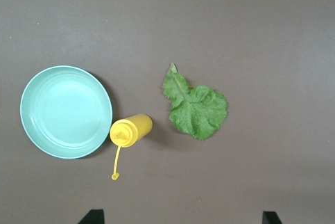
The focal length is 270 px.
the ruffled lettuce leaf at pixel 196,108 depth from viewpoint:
57.1cm
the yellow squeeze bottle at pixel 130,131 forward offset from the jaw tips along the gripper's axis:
28.1cm
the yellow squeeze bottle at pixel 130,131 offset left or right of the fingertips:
left 10.6cm
